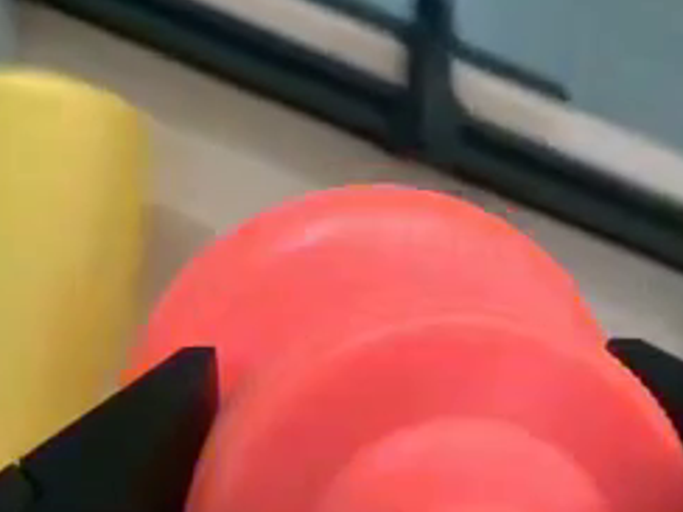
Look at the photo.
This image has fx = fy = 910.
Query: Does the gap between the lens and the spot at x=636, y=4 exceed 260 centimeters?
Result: No
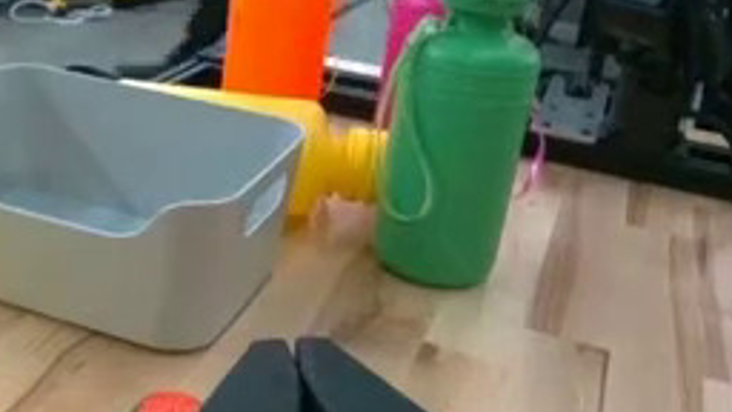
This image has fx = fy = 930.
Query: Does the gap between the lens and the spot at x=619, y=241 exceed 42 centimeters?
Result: Yes
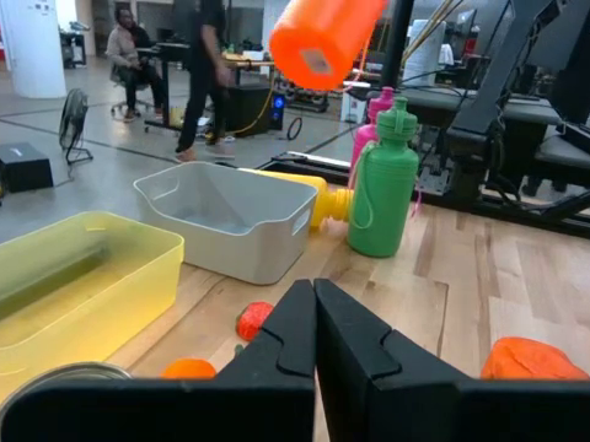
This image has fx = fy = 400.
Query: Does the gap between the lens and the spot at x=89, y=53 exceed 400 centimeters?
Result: Yes
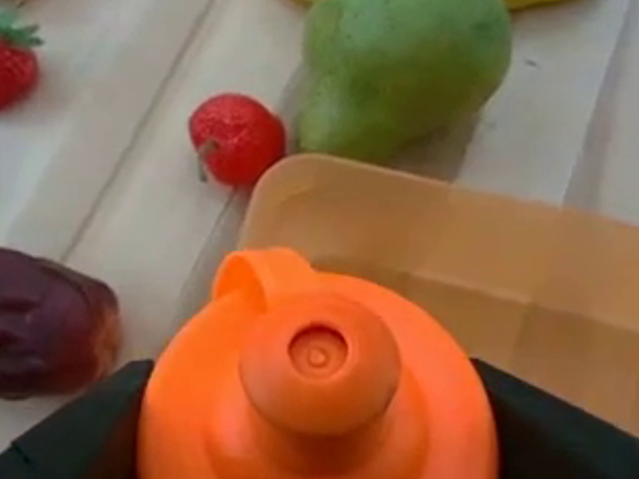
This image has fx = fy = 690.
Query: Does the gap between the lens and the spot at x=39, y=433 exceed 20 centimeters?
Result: No
